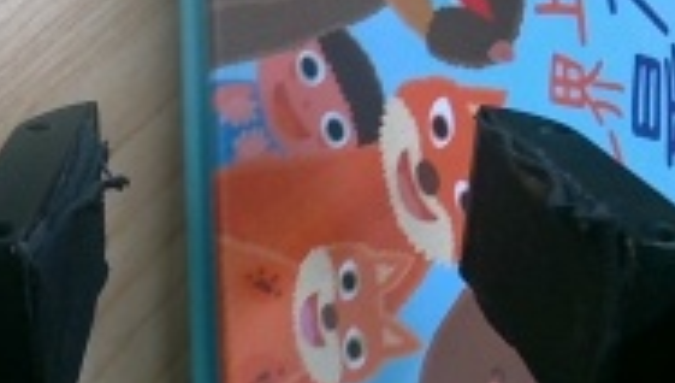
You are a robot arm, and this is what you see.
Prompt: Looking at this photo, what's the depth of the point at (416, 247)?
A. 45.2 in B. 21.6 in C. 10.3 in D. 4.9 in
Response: D. 4.9 in

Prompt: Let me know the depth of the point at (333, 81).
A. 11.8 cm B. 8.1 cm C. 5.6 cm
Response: A. 11.8 cm

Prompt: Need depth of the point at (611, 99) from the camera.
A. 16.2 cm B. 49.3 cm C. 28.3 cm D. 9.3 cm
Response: A. 16.2 cm

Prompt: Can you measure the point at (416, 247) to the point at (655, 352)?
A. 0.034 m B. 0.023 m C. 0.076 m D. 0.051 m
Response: D. 0.051 m

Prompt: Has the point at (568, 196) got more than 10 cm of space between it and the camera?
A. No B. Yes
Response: A. No

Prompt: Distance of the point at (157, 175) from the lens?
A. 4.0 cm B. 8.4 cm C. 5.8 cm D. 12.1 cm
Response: D. 12.1 cm

